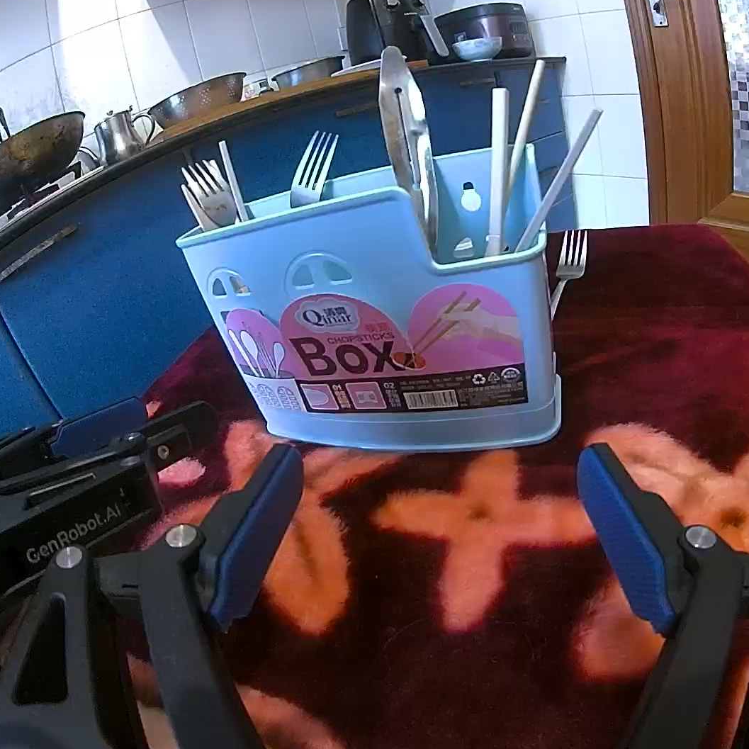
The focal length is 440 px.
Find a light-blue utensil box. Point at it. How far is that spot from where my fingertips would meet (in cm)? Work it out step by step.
Where the fingertips would meet: at (442, 454), depth: about 12.9 cm
Light-blue utensil box: at (356, 339), depth: about 20.3 cm
Forward = object depth - fingertip depth = 20.3 - 12.9 = 7.4 cm
Right of the fingertips: about -4.0 cm
Down from the fingertips: about -3.4 cm
Total distance = sqrt(forward^2 + right^2 + down^2) = sqrt(7.4^2 + (-4.0)^2 + (-3.4)^2) = 9.1 cm
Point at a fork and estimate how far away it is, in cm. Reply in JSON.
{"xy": [309, 180], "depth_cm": 23.3}
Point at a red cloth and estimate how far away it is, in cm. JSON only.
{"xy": [443, 611], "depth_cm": 14.5}
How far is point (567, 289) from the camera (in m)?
0.36
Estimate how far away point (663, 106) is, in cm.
113.1
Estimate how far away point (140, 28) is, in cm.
73.0
